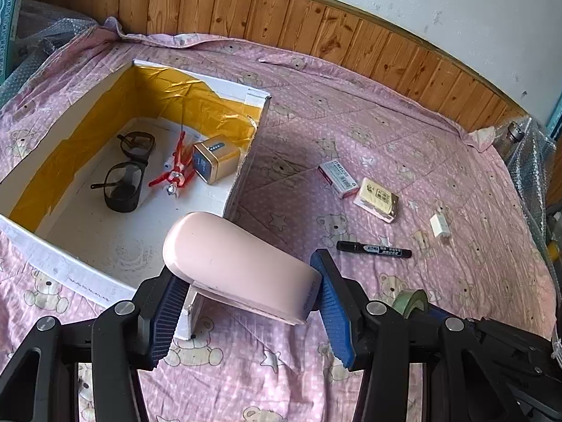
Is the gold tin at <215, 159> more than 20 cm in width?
nope
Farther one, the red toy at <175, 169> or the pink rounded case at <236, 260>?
the red toy
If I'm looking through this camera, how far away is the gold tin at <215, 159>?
37.2 cm
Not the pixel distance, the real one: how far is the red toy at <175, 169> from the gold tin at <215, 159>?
5.9 cm
